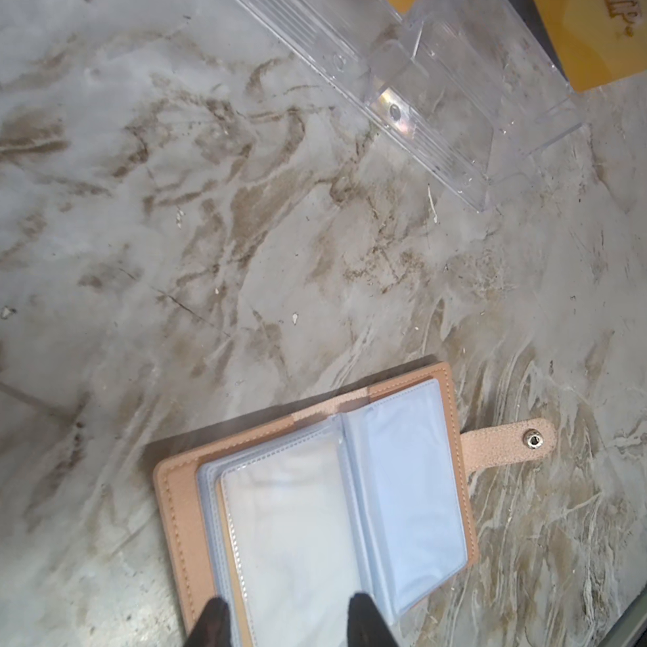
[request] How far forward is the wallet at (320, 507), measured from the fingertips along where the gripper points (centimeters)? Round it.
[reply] 7 cm.
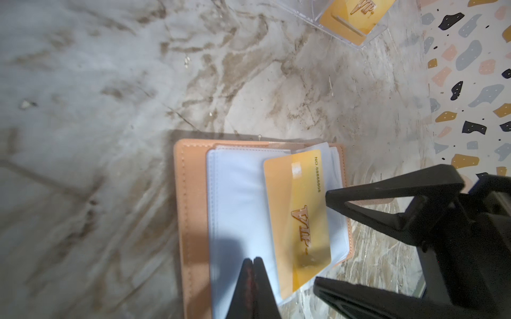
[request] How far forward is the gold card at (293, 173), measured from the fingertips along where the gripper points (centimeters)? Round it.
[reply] 5 cm.
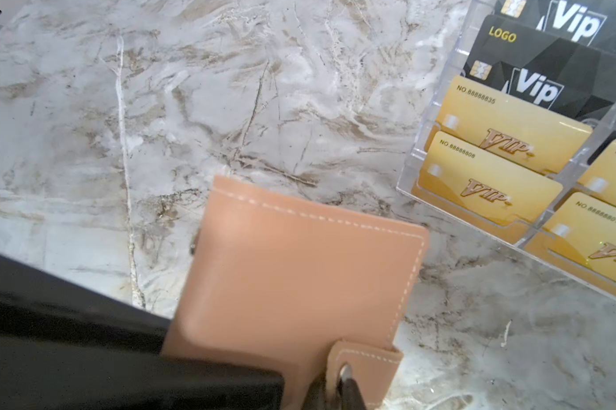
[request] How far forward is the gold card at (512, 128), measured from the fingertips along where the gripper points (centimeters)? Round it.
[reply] 14 cm.
